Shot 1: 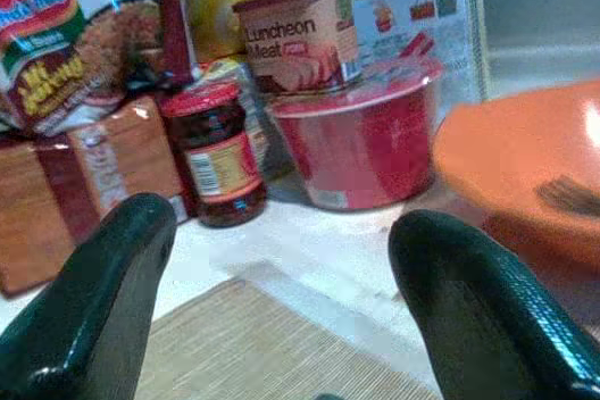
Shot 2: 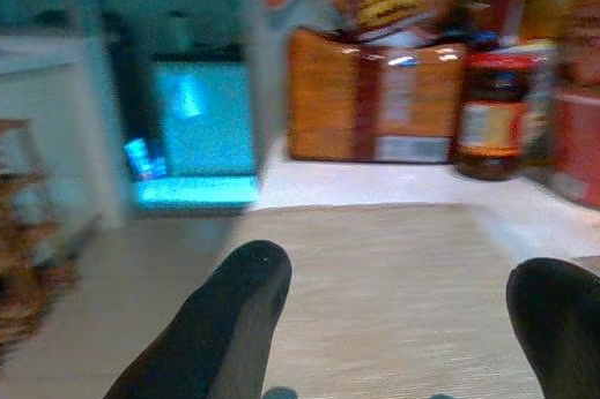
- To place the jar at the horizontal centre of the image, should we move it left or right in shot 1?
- right
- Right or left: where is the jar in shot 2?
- right
